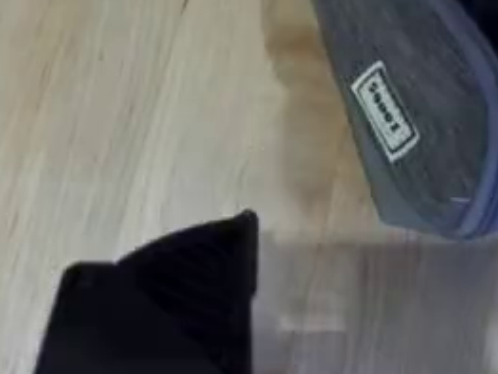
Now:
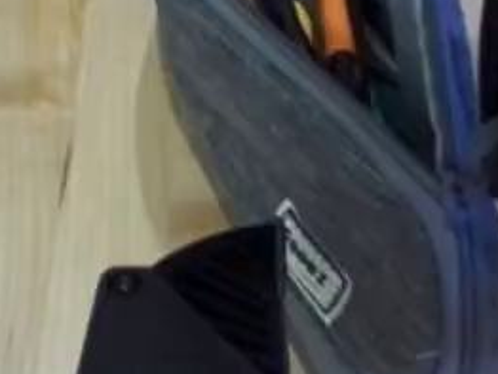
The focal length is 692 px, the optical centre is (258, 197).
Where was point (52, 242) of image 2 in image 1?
[173, 38]
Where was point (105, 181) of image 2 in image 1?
out of view
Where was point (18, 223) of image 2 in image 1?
[149, 17]
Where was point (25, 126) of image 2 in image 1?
out of view
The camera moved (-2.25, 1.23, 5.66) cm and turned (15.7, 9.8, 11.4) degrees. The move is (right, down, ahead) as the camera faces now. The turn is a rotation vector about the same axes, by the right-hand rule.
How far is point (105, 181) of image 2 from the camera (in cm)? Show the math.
Same point in image 1: out of view, so can't triangulate
Depth by eye ~ 29.1 cm
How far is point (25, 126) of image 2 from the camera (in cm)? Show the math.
Same point in image 1: out of view, so can't triangulate
Depth by eye ~ 30.3 cm
